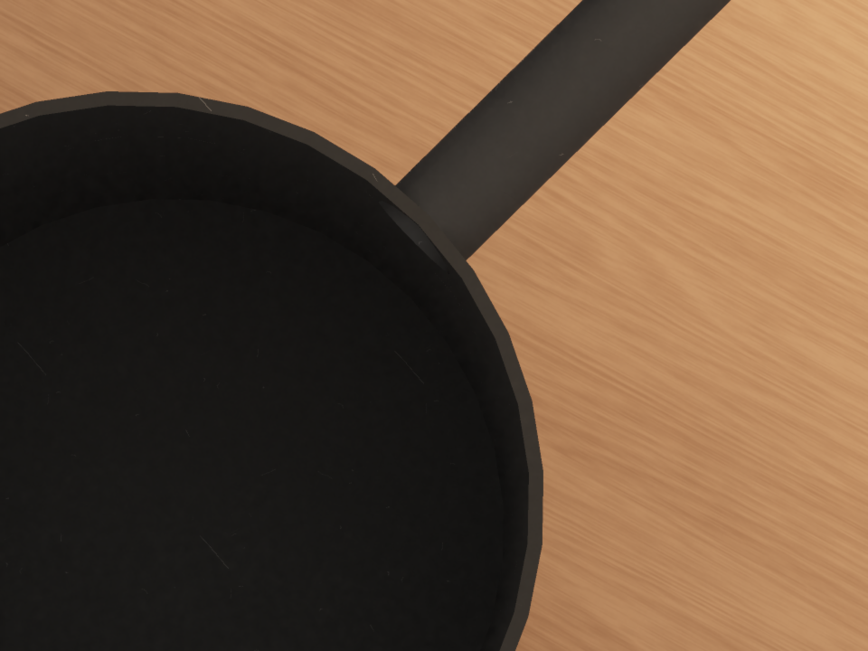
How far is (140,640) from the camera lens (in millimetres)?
632

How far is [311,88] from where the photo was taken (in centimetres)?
65.4

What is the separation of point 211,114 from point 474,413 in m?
0.12

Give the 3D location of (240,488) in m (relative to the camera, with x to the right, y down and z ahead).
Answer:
(-0.046, 0.039, 0.637)

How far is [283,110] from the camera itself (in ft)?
2.15

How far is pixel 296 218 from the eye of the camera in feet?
2.10

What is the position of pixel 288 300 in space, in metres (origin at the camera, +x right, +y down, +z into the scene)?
(-0.035, -0.006, 0.643)

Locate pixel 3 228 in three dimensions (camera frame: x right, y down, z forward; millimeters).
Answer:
(-101, -23, 631)

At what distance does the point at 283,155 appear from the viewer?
0.58 meters

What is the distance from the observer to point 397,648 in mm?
632

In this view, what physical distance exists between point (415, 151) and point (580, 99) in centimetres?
10.7

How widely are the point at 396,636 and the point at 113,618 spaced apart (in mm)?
67

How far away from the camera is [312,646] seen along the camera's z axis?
632mm

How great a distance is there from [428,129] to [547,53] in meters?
0.10

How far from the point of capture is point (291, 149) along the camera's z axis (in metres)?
0.57

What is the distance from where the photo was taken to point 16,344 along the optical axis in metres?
0.64

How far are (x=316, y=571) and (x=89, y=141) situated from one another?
0.12 meters

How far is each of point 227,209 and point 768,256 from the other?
0.431 feet
